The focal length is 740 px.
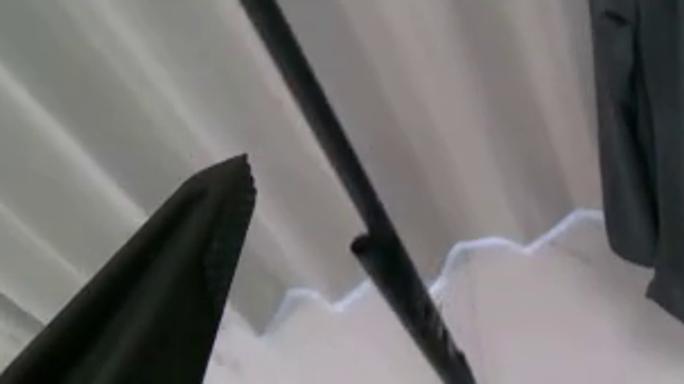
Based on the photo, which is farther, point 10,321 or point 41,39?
point 10,321

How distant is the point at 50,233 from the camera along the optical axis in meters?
1.382

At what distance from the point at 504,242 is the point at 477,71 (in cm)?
43.2

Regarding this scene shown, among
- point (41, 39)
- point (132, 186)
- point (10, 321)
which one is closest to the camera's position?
point (41, 39)

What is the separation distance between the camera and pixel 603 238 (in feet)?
4.557

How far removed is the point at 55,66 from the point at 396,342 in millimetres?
761

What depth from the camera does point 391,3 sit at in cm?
112.0

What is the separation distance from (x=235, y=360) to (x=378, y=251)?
1.032 meters

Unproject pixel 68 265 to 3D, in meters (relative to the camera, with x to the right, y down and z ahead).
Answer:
(-0.483, 0.134, 1.431)

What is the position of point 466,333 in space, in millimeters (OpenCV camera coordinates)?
(241, 272, 1391)

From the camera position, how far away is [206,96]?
1.228 metres

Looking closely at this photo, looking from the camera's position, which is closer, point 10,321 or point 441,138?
point 441,138

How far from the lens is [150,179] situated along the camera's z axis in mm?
1334

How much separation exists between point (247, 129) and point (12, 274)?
539 millimetres

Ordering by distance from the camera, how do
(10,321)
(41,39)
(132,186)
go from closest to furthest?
(41,39) → (132,186) → (10,321)

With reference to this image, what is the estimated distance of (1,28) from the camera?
44.34 inches

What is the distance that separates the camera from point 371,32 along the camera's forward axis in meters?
1.163

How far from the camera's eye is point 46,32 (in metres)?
1.144

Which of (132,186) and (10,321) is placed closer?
(132,186)

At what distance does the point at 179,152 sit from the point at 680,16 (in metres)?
0.959

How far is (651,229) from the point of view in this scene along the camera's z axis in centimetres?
75.2

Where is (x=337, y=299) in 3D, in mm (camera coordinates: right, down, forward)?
(-3, 226, 1564)

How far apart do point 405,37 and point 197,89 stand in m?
0.338
